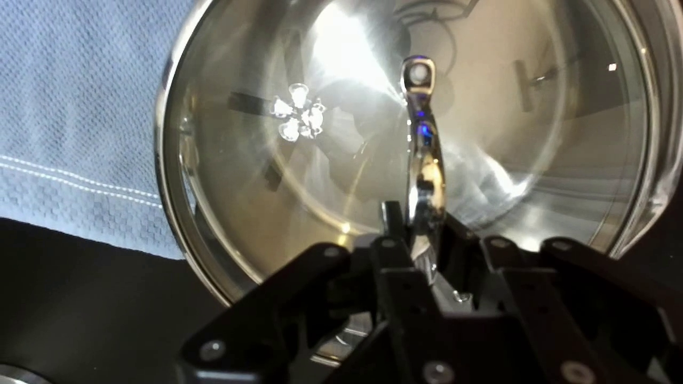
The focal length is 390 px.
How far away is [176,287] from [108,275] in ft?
0.229

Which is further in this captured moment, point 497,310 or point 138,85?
point 138,85

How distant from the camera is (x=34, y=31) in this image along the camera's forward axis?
0.974ft

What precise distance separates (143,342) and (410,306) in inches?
16.99

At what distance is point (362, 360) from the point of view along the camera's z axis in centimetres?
8.3

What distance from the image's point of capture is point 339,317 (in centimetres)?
12.5

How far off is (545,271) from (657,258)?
1.011 ft

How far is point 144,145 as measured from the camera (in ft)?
1.073

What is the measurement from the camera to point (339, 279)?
4.53 inches

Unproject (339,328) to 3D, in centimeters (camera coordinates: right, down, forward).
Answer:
(-0.1, 4.3, 12.5)

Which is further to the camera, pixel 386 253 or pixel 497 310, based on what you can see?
pixel 386 253

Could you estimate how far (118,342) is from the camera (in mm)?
431

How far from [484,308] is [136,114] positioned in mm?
310

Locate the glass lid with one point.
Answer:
(347,165)

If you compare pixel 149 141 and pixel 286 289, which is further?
pixel 149 141

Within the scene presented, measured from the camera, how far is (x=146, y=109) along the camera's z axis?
0.315 meters

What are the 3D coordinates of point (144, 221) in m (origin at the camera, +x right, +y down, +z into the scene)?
(-0.183, 0.026, 0.360)

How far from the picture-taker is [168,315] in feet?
1.336
